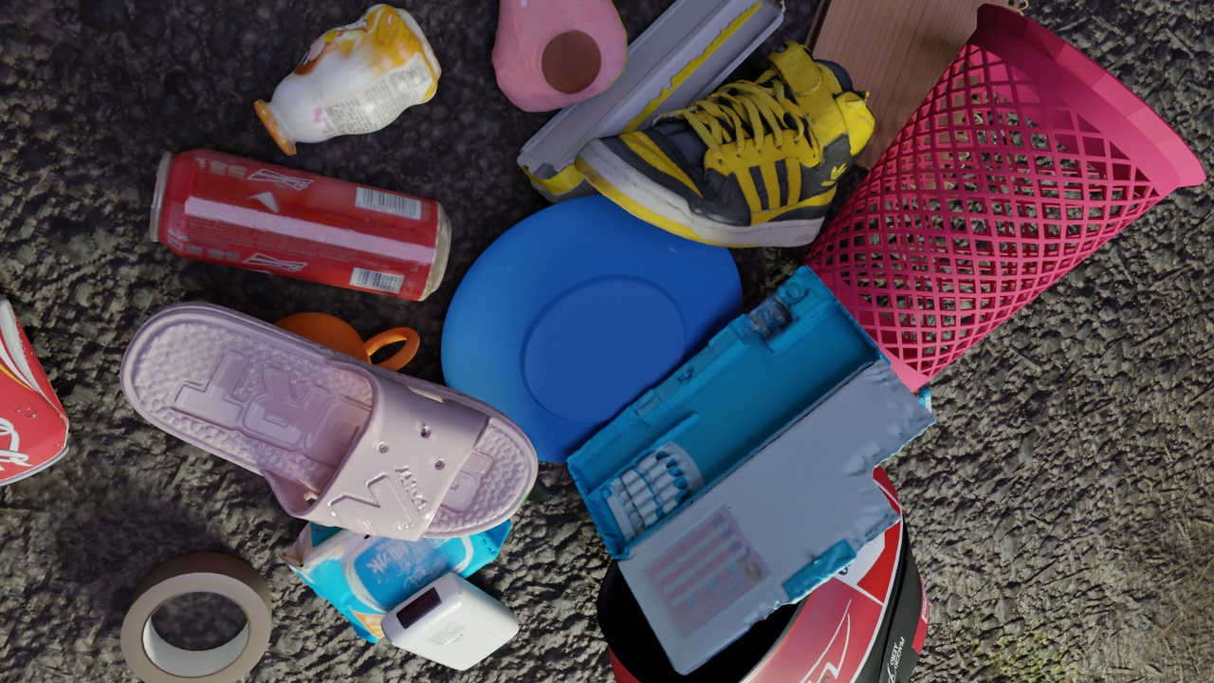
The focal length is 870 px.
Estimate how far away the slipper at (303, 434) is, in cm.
48.7
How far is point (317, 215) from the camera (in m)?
0.508
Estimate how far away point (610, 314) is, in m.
0.605
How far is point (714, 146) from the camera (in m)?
0.516
